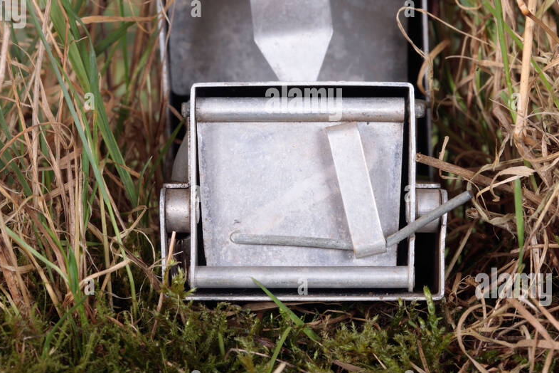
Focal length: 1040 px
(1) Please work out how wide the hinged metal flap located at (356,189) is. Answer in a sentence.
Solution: For the hinged metal flap located at (356,189), the width is 7 mm.
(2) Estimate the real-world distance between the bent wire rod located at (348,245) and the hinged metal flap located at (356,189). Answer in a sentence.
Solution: The direct distance between the bent wire rod located at (348,245) and the hinged metal flap located at (356,189) works out to 13 mm.
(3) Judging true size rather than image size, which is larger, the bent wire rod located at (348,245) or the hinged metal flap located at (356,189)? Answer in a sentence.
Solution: Size-wise, of the bent wire rod located at (348,245) and the hinged metal flap located at (356,189), the bigger one is the bent wire rod.
